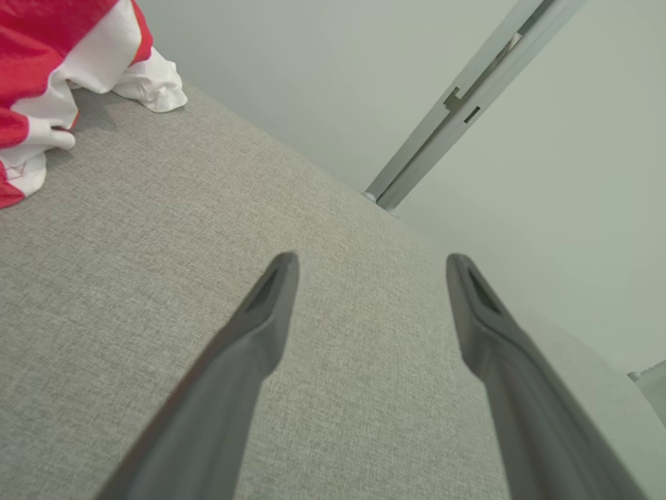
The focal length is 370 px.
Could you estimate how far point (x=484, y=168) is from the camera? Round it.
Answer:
Roughly 27 in.
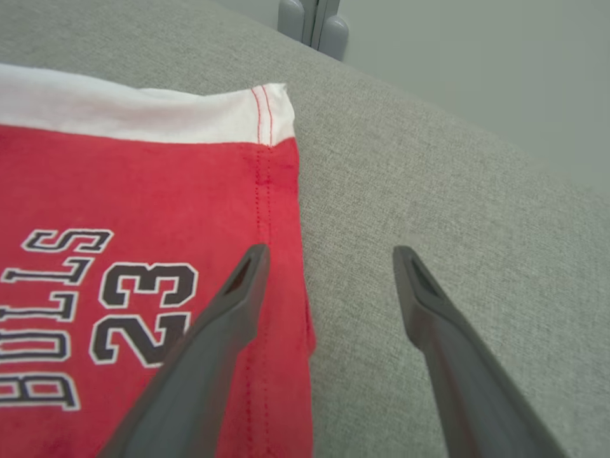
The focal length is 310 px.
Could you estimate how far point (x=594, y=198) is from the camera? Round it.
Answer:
Roughly 8 in.
